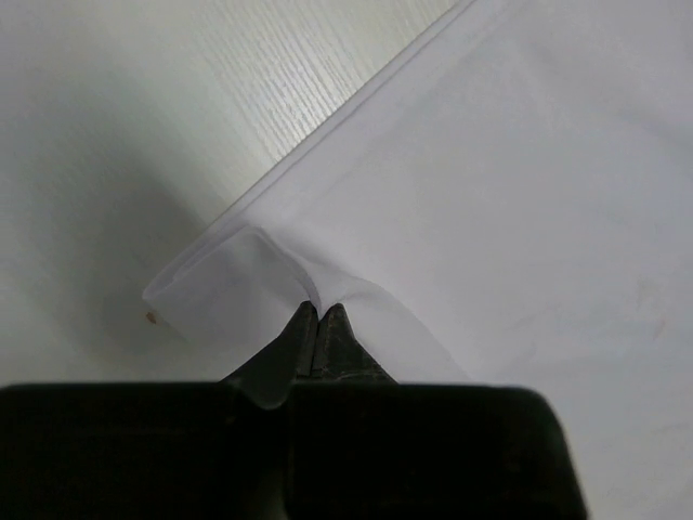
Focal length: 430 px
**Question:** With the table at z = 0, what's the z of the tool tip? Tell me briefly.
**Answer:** I'd estimate 63 mm.

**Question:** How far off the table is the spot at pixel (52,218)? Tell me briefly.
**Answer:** Its height is 0 mm.

